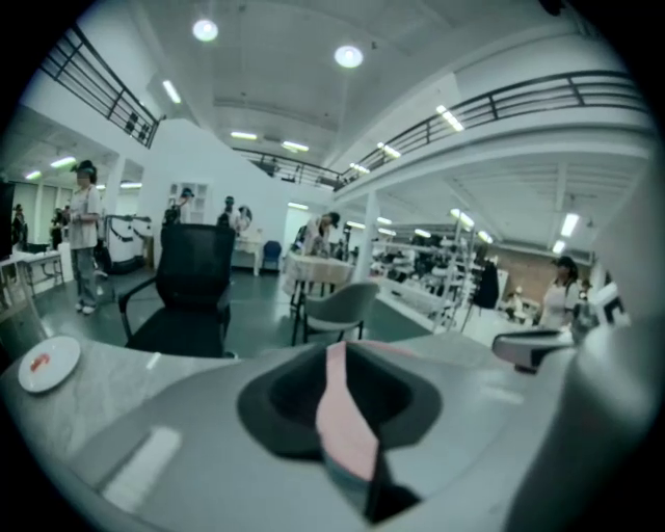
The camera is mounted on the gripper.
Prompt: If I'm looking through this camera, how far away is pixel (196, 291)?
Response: Approximately 0.74 metres.

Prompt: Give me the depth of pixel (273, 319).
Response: Approximately 1.79 metres.

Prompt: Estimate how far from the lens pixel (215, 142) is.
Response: Approximately 2.42 metres.

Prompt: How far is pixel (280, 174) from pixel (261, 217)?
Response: Approximately 2.62 metres.

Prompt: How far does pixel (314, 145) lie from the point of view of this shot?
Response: Approximately 6.44 metres.

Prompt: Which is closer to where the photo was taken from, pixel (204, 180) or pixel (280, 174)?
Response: Pixel (204, 180).

